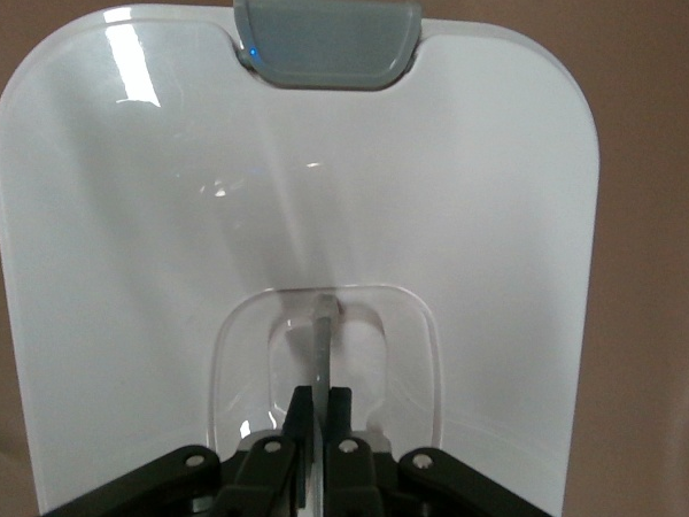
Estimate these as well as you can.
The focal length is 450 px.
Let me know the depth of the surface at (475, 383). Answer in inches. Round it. 7 inches
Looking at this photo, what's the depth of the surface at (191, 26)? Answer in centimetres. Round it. 13 centimetres
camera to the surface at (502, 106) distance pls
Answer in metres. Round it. 0.16 metres
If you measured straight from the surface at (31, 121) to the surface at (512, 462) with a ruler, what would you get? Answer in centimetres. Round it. 22 centimetres
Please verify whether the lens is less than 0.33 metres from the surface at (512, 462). yes
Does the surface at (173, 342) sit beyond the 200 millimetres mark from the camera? no
